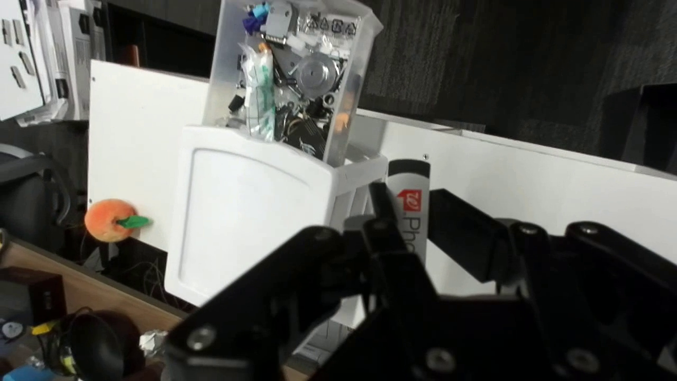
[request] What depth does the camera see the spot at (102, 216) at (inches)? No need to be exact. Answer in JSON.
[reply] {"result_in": 26}
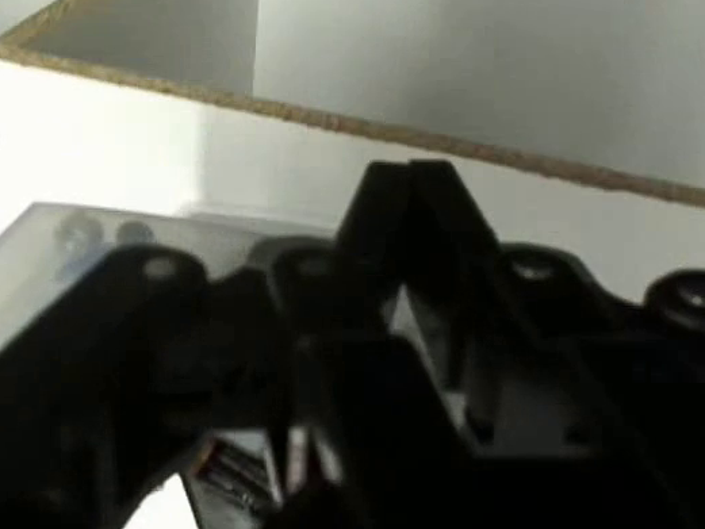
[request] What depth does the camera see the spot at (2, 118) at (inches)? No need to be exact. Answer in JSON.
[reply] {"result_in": 13}
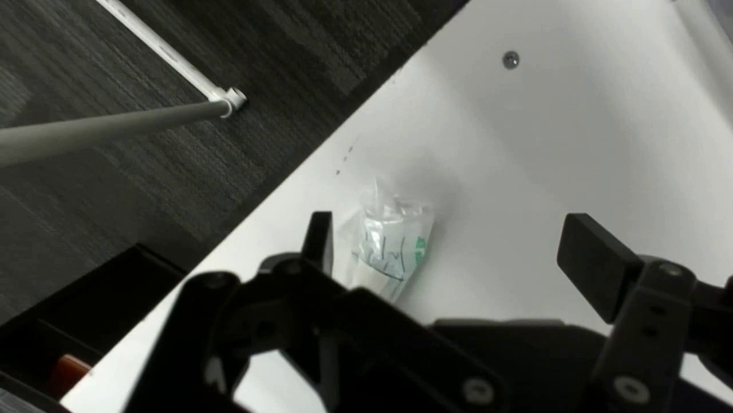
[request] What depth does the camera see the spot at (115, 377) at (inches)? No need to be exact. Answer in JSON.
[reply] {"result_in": 10}
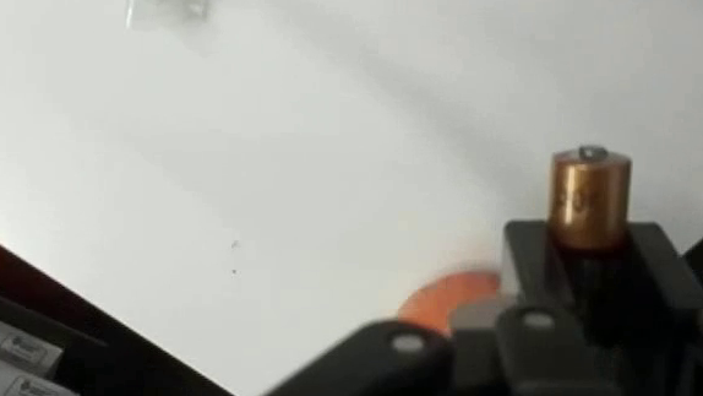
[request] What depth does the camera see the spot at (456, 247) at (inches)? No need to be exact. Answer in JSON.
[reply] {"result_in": 14}
